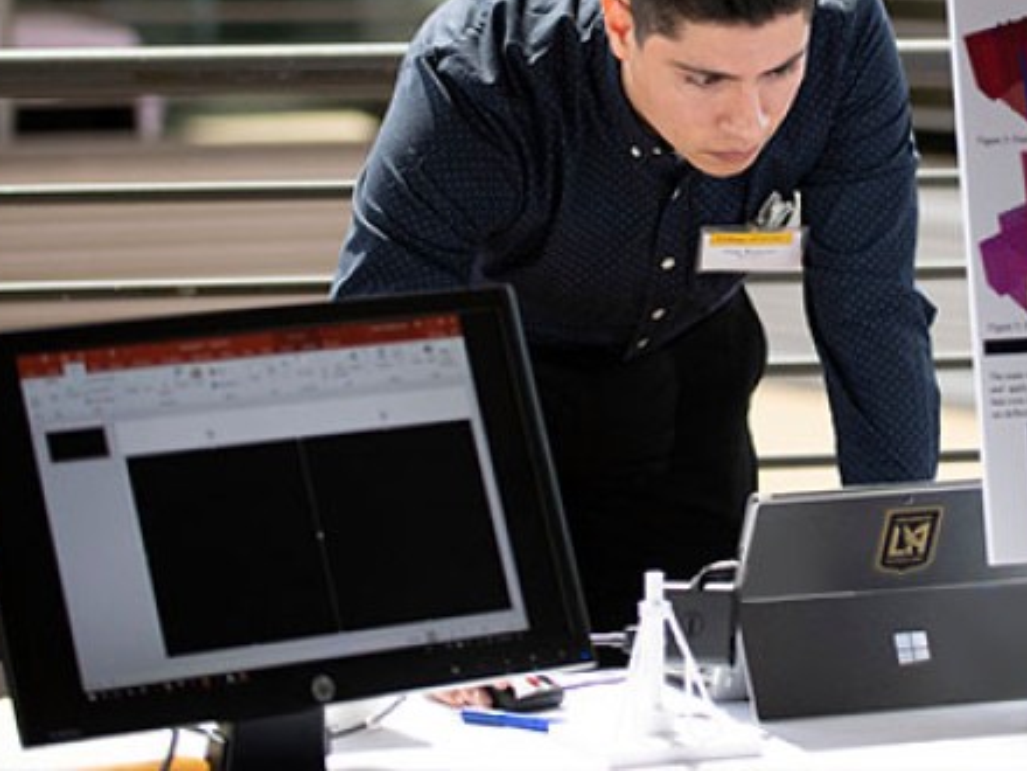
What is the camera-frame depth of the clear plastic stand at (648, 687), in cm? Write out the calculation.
Opposite edges: (655, 571), (655, 766)
Actual size parallel to the image plane ≈ 16.7 cm
Apparent size = 766 - 571 = 195 px
Focal length ≈ 4370 px
Distance from the camera = focal length × actual size / apparent size = 4370 × 16.7 / 195 = 374.3 cm
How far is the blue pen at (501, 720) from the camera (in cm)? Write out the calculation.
Opposite edges: (460, 715), (551, 724)
Actual size parallel to the image plane ≈ 8.0 cm
Apparent size = √((551 - 460)² + (724 - 715)²) = 91 px
Distance from the camera = focal length × actual size / apparent size = 4370 × 8.0 / 91 = 384.2 cm
